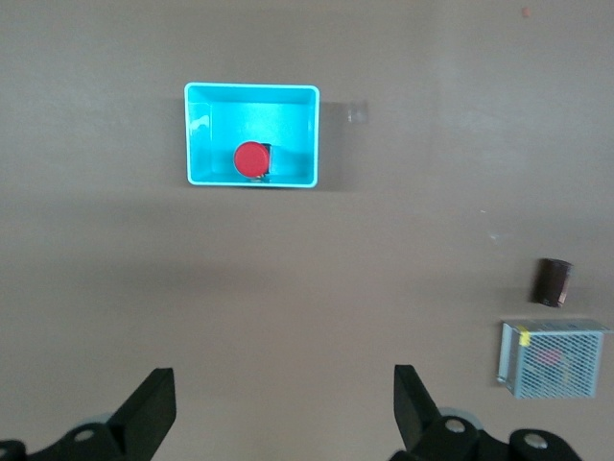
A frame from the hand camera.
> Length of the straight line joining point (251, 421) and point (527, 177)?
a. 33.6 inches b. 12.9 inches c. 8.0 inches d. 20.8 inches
d
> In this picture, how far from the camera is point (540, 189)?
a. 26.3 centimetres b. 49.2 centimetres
b
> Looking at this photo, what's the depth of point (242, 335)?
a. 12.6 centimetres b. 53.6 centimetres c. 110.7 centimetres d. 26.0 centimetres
b
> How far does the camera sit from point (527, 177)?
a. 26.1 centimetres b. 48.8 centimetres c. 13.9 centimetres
b
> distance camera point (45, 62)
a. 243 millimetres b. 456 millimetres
b
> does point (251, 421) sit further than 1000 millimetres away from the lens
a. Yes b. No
b
